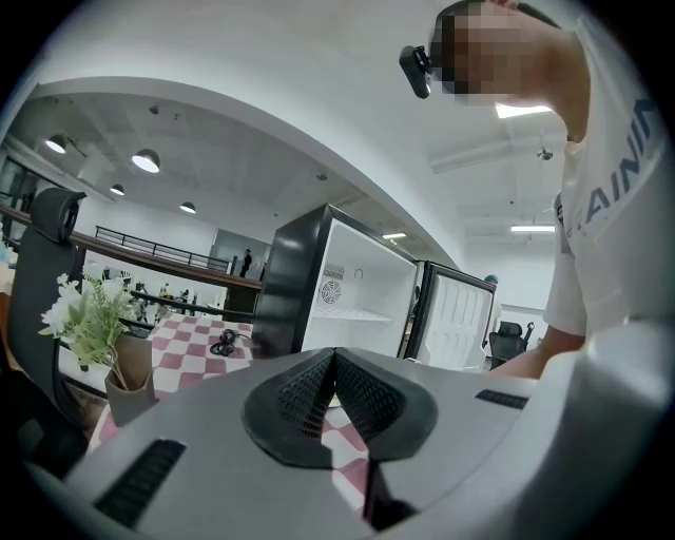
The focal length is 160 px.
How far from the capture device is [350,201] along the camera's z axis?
3.47m

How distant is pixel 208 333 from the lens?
0.53 m

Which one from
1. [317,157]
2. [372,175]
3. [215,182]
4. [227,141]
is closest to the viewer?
[317,157]

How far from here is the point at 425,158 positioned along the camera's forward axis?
207.8 cm

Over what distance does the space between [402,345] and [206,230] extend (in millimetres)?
5965

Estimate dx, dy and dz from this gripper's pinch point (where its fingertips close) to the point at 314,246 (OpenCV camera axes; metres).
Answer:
(-0.041, -0.097, 0.171)

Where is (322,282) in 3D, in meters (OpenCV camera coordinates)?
(-0.037, 0.039, 0.533)

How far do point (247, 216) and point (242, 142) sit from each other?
290.3 cm

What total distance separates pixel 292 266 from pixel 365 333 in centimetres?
42.9

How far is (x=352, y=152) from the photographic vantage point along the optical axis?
1261mm

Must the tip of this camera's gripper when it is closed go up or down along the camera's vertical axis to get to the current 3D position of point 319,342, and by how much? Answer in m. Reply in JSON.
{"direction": "down", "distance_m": 0.209}

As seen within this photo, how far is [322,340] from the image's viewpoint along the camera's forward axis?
0.56 metres

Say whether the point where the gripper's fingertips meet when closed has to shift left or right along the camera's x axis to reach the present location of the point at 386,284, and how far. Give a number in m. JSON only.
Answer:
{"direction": "right", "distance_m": 0.192}

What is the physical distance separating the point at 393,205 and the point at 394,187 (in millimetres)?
208

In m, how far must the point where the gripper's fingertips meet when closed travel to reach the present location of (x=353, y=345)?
0.58

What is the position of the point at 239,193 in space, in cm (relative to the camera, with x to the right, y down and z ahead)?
(-241.5, -200.0, 355.6)

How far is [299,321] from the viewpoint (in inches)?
10.71

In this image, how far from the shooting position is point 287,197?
3.62m

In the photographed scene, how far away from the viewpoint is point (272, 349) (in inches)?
13.18

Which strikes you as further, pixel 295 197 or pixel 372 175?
pixel 295 197

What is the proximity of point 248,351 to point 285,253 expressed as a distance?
42.3cm

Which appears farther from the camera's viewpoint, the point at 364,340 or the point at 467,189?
the point at 467,189

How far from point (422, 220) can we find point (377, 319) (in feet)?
6.93

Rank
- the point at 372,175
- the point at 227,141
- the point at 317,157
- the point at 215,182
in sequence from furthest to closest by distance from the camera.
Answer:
the point at 215,182
the point at 227,141
the point at 372,175
the point at 317,157

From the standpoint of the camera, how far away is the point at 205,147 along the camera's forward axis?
197.0 cm

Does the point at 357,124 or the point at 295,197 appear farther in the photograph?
the point at 295,197

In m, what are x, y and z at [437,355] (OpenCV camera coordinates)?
(0.376, 0.310, 0.476)
